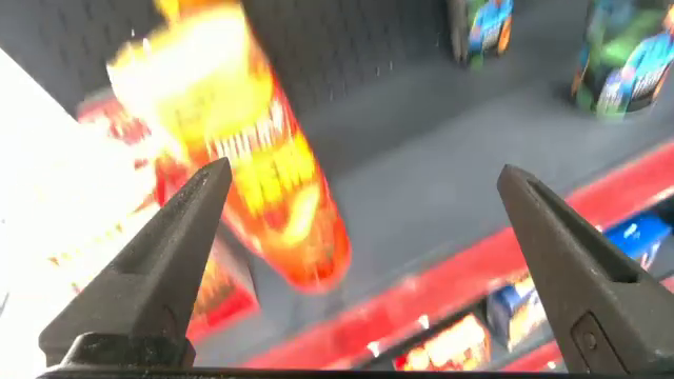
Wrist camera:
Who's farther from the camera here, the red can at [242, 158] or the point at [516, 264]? The point at [516, 264]
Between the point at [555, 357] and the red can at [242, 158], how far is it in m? 0.643 metres
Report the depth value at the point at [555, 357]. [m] 0.580 metres
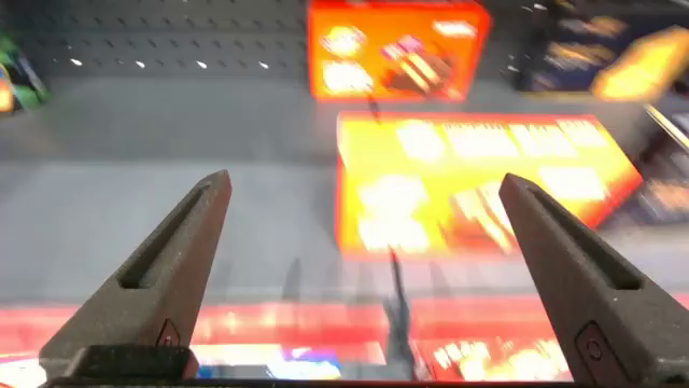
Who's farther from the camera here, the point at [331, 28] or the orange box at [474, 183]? The point at [331, 28]
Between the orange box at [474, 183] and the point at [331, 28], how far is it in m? 0.234 metres
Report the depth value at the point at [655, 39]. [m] 0.400 metres
